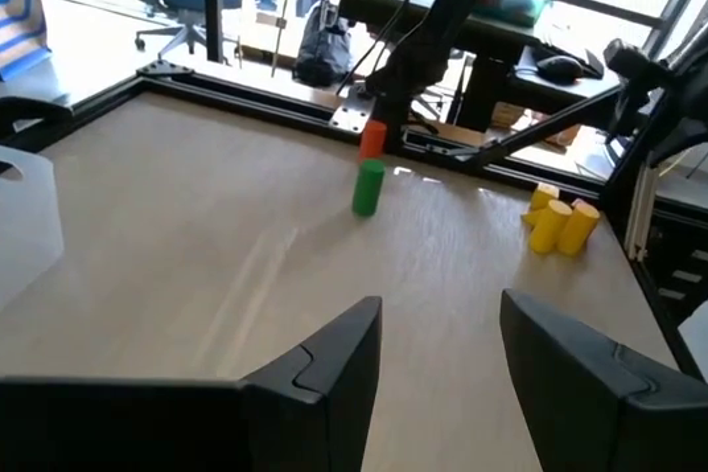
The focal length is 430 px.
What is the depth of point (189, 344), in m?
0.331
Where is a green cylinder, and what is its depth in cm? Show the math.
Pixel: (373, 168)
Edge pixels: (361, 216), (374, 160)
Size in the image = sqrt((374 - 361)^2 + (216 - 160)^2) = 57 px
Real size: about 6.7 cm
Depth = focal length * real size / size in the image = 430 * 6.7 / 57 = 50.5 cm
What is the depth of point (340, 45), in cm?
294.9
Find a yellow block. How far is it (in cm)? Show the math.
Pixel: (554, 216)
Edge pixels: (536, 252), (561, 202)
Size in the image = sqrt((561 - 536)^2 + (252 - 202)^2) = 56 px
Real size: about 6.7 cm
Depth = focal length * real size / size in the image = 430 * 6.7 / 56 = 51.4 cm
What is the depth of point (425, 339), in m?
0.387
